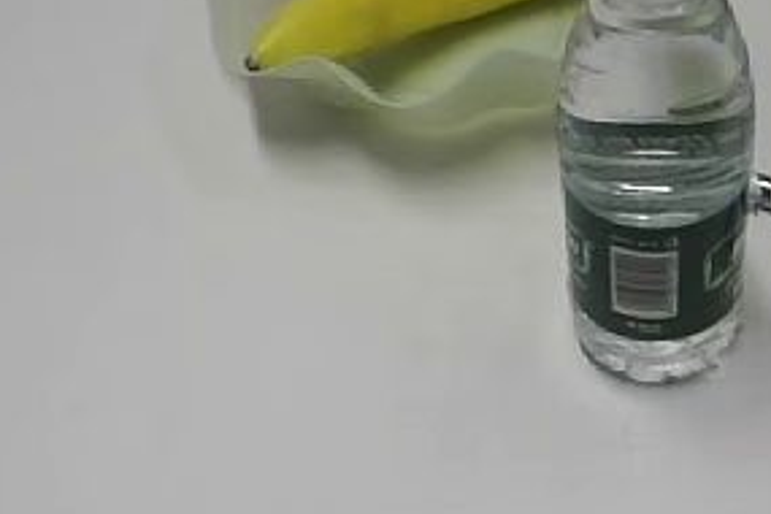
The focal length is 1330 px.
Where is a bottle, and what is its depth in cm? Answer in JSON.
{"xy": [656, 101], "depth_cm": 36.3}
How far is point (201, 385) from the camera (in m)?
0.458
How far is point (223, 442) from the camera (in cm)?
44.1
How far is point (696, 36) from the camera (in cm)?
35.6
